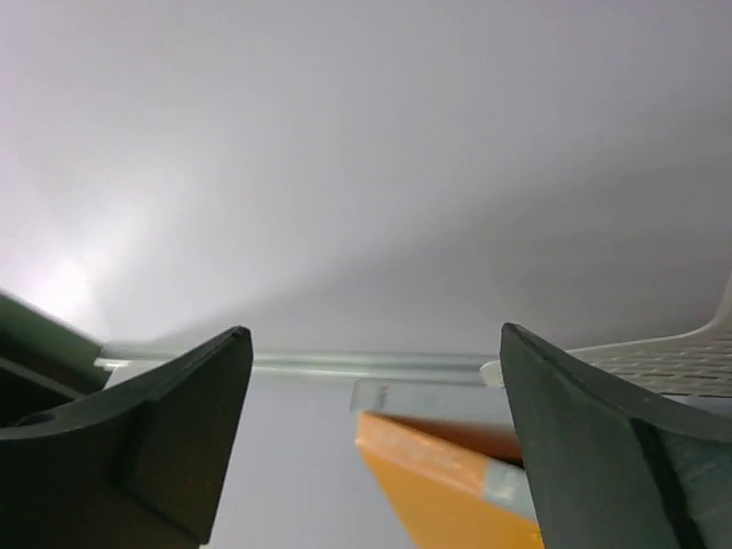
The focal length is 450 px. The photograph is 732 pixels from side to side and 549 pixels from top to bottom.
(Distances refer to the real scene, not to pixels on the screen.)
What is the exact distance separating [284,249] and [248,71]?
18.1cm

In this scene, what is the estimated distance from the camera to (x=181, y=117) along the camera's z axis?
0.30m

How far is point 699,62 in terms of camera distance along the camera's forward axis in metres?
0.20

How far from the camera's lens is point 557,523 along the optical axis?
0.332ft

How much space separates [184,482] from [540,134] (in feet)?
0.80

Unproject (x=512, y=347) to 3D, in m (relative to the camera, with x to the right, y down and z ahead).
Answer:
(0.042, 0.021, 0.133)

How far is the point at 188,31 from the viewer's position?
0.25 m

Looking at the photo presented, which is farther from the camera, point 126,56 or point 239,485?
point 239,485

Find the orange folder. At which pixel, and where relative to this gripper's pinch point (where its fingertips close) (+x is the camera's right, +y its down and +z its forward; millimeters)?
(435, 480), offset (36, 101, 110)

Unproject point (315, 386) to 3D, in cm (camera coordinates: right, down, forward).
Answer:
(-7.7, 15.1, 60.9)

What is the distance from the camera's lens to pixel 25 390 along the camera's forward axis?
1469 mm

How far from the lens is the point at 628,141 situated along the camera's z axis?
246 millimetres

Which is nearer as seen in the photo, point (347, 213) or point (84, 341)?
point (347, 213)

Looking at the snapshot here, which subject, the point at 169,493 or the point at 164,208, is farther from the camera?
the point at 164,208

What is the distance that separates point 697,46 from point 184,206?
0.37 meters

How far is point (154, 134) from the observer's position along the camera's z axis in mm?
324

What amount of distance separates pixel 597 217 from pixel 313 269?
0.25 meters

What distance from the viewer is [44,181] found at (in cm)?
40.5
